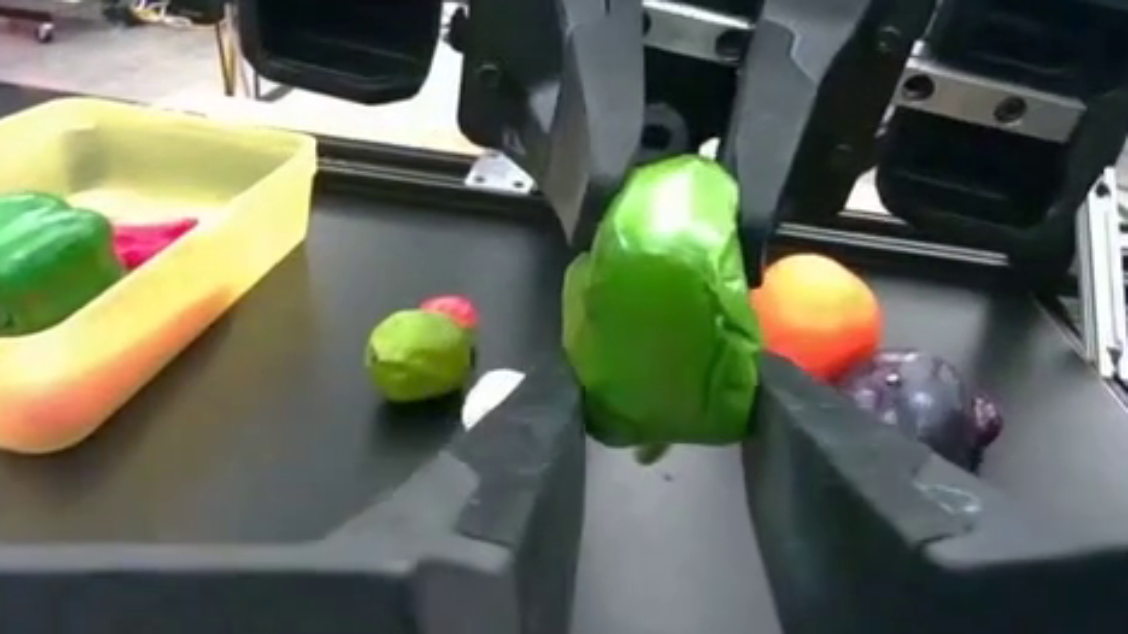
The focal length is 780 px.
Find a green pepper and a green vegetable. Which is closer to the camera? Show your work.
Green pepper: at (10, 263), depth ≈ 35.2 cm
Green vegetable: at (664, 345), depth ≈ 9.0 cm
Comparison: 9.0 < 35.2
Answer: green vegetable
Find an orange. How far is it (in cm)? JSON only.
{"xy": [813, 300], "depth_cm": 41.4}
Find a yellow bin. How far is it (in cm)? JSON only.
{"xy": [143, 165], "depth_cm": 54.1}
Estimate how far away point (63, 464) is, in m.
0.330
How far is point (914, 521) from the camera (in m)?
0.061
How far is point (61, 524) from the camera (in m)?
0.303
